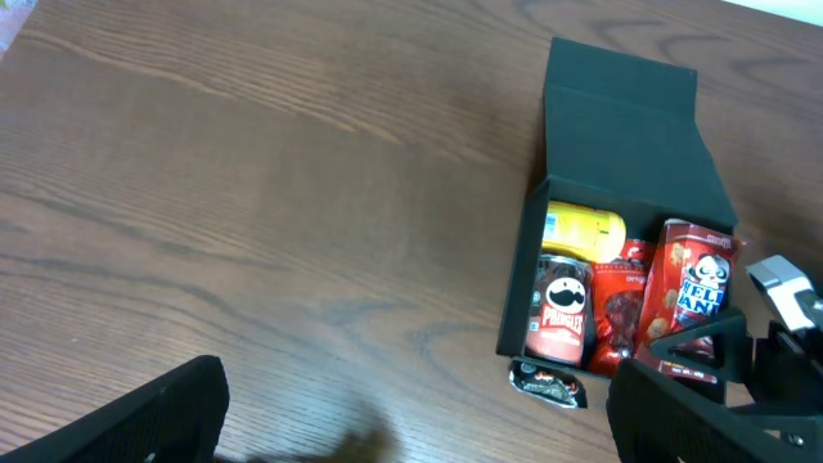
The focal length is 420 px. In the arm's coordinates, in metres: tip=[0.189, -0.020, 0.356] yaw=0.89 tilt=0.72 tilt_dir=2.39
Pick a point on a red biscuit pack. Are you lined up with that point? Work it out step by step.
Red biscuit pack: at (689, 275)
Going straight down, the gripper lands at: (389, 349)
Error right in the image ≈ 0.280 m
Error up in the image ≈ 0.071 m
Image right, in the arm's axes = (cos(yaw), sin(yaw)) = (cos(0.89), sin(0.89)) = (0.629, 0.777)
Image up, in the arm's axes = (-sin(yaw), cos(yaw)) = (-0.777, 0.629)
Move = error right × image right + error up × image up = 0.280 × (0.629, 0.777) + 0.071 × (-0.777, 0.629) = (0.121, 0.262) m
Goal = tip + move = (0.189, -0.020) + (0.121, 0.262) = (0.310, 0.242) m
Length of the move = √(0.121² + 0.262²) = 0.289 m
Lined up (within 0.02 m)? 0.289 ≥ 0.02, so no
